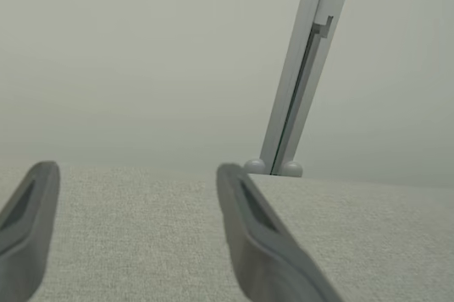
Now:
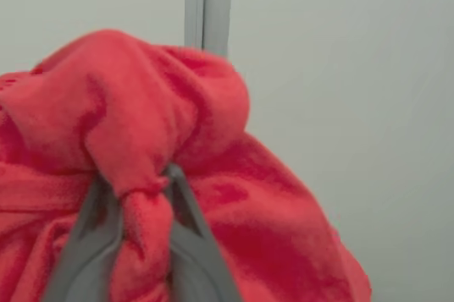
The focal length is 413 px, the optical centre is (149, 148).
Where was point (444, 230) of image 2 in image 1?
out of view
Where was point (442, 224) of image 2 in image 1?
out of view
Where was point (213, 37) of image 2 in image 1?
out of view
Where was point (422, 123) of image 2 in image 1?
out of view
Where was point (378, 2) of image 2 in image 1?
out of view
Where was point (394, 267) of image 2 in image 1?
out of view
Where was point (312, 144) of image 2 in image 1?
out of view
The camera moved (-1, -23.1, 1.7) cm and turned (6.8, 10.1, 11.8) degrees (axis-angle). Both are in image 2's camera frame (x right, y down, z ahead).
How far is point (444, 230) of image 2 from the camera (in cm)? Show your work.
Same point in image 1: out of view, so can't triangulate
Estimated depth ≈ 85.3 cm
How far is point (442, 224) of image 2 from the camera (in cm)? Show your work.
Same point in image 1: out of view, so can't triangulate
Estimated depth ≈ 84.7 cm
